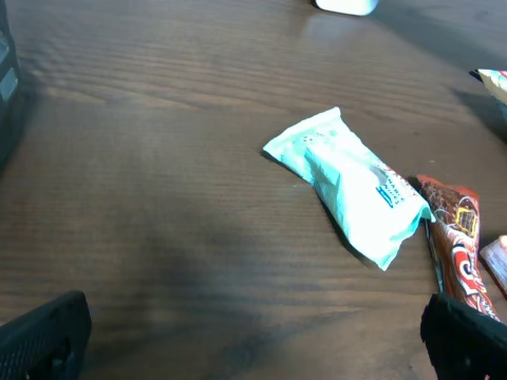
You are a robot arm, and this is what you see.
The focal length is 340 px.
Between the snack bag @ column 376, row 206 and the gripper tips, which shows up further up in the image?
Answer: The snack bag @ column 376, row 206
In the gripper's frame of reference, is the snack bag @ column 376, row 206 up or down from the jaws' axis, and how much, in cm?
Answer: 3.8cm down
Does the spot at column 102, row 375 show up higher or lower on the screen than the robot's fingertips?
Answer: Lower
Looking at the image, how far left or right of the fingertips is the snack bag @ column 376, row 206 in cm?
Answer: 8.3cm to the right
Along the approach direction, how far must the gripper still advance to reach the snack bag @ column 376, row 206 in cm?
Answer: Roughly 13.0cm
